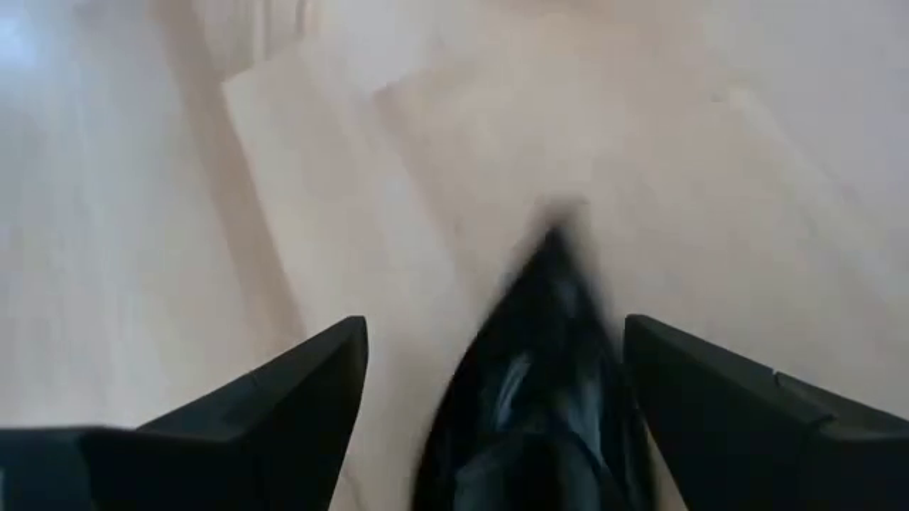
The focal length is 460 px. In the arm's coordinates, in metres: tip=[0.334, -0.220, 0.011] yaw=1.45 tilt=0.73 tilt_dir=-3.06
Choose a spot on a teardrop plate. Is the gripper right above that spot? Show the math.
Teardrop plate: pixel (533, 383)
Going straight down, the gripper lands at: (505, 349)
Offset right in the image ~ 0.006 m
Offset up in the image ~ -0.009 m
Image right, in the arm's axes = (cos(yaw), sin(yaw)) = (cos(1.45), sin(1.45)) = (0.121, 0.993)
Image up, in the arm's axes = (-sin(yaw), cos(yaw)) = (-0.993, 0.121)
Move = offset right * image right + offset up * image up = 0.006 * (0.121, 0.993) + (-0.009) * (-0.993, 0.121) = (0.010, 0.005) m
Target = tip + move = (0.334, -0.220) + (0.010, 0.005) = (0.344, -0.215) m
Length of the move = sqrt(0.010**2 + 0.005**2) = 0.011 m
Lined up (within 0.02 m)? 0.011 < 0.02, so yes
